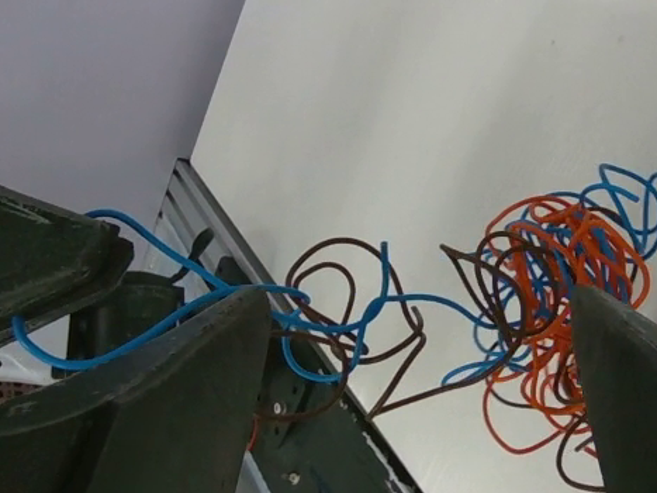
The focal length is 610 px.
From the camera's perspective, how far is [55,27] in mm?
661

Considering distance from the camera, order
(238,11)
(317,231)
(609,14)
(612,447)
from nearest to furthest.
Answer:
1. (612,447)
2. (609,14)
3. (317,231)
4. (238,11)

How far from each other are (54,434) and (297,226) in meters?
0.462

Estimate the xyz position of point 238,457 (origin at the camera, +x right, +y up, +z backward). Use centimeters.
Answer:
(-1.8, -4.2, -12.8)

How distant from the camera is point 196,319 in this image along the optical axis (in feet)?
0.404

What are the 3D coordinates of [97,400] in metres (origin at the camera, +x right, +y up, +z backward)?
(-0.029, -0.020, -0.084)

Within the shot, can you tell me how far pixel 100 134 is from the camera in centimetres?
73.6

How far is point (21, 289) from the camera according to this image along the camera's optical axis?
0.460ft

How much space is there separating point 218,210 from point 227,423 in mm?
557

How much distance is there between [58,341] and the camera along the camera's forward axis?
449mm

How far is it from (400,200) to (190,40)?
0.418m

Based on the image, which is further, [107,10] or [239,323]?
[107,10]

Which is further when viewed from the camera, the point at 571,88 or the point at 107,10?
the point at 107,10

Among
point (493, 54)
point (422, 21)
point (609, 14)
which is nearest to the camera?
point (609, 14)

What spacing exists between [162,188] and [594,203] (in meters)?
0.613

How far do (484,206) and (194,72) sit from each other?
494mm

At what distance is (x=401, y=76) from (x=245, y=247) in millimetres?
258

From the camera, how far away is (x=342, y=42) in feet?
1.659

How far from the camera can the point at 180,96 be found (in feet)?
2.456

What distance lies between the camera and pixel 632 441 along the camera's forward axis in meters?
0.098

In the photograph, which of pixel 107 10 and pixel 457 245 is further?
pixel 107 10

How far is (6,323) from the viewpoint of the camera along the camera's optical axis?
14.8 centimetres

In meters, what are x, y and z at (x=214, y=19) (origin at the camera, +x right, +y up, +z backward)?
(-0.128, 0.262, -0.718)
